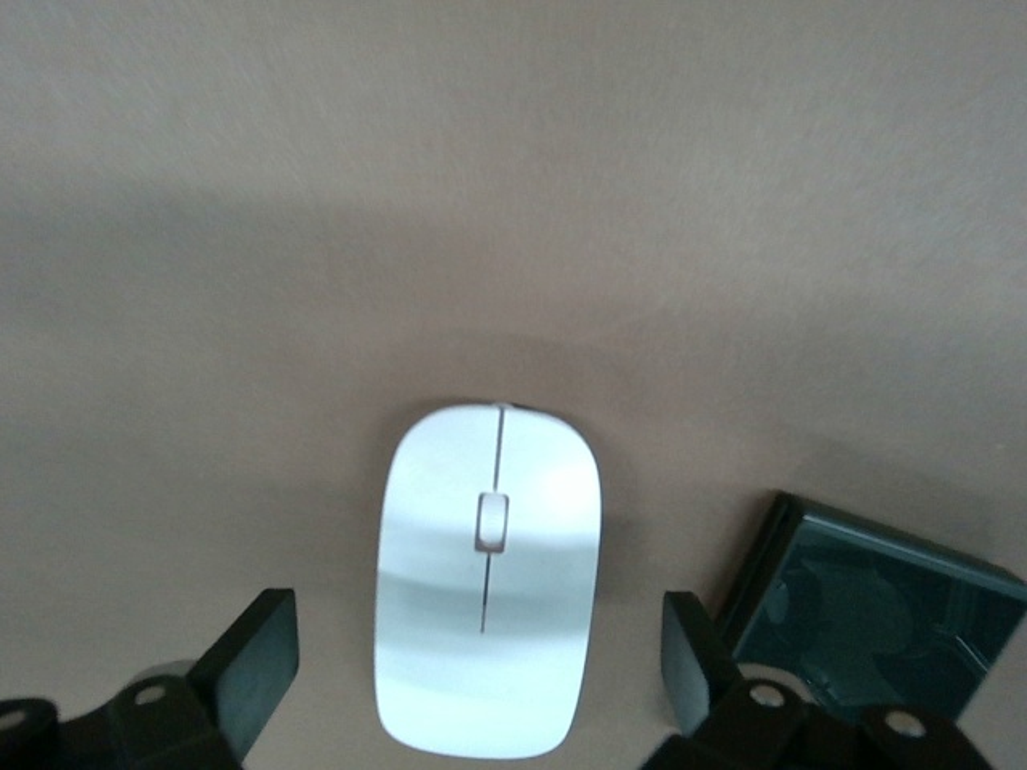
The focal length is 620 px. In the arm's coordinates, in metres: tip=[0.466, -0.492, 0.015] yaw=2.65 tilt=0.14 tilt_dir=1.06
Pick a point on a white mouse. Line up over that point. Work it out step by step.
White mouse: pixel (487, 586)
Spot straight below the gripper: (479, 627)
Error right in the picture ≈ 0.002 m
Error up in the picture ≈ 0.015 m
Picture right, in the arm's axes = (cos(yaw), sin(yaw)) = (cos(2.65), sin(2.65)) = (-0.882, 0.472)
Picture up, in the arm's axes = (-sin(yaw), cos(yaw)) = (-0.472, -0.882)
Move = error right · picture right + error up · picture up = 0.002 · (-0.882, 0.472) + 0.015 · (-0.472, -0.882) = (-0.009, -0.012) m
New position = tip + move = (0.466, -0.492) + (-0.009, -0.012) = (0.457, -0.504) m
Distance to move = √((-0.009)² + (-0.012)²) = 0.015 m
Lined up before the move (within 0.02 m)? 0.015 < 0.02, so yes
